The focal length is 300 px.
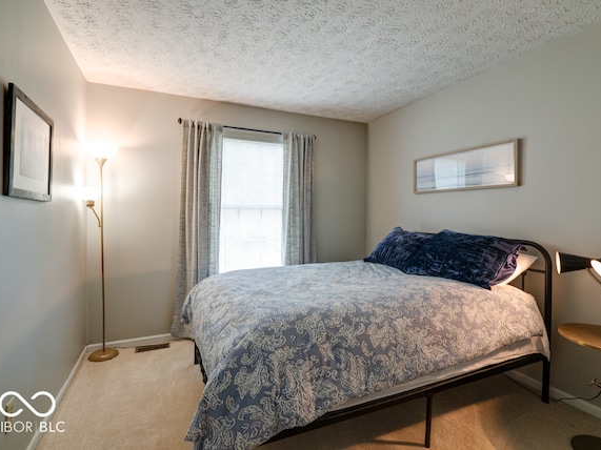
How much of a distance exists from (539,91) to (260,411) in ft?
9.36

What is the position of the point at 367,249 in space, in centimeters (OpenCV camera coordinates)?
(93, 34, 415)

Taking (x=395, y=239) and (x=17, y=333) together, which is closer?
(x=17, y=333)

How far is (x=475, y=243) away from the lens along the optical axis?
226cm

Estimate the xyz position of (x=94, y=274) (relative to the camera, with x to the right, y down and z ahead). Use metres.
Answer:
(-1.99, 0.48, 2.96)

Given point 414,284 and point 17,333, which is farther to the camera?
point 414,284

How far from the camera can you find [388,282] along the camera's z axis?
209 cm

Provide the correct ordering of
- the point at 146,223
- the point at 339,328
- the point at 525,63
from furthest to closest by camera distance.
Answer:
the point at 146,223 > the point at 525,63 > the point at 339,328

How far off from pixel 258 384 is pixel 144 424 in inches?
44.9

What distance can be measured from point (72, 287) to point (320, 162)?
9.33ft

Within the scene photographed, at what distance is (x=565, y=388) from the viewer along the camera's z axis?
6.98 feet

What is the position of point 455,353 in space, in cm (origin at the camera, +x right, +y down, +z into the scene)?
(86, 72, 168)

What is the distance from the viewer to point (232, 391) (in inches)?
48.9

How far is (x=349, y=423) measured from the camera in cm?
188

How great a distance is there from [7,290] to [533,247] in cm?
323

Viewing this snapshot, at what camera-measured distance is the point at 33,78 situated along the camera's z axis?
168cm

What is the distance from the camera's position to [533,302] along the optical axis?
6.69 ft

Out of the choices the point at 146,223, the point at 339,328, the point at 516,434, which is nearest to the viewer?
the point at 339,328

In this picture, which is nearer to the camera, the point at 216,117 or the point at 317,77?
the point at 317,77

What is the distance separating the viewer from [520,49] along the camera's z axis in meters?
2.28

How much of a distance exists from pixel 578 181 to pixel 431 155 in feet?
4.31

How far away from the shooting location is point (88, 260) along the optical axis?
2948mm

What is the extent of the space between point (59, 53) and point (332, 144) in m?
2.78
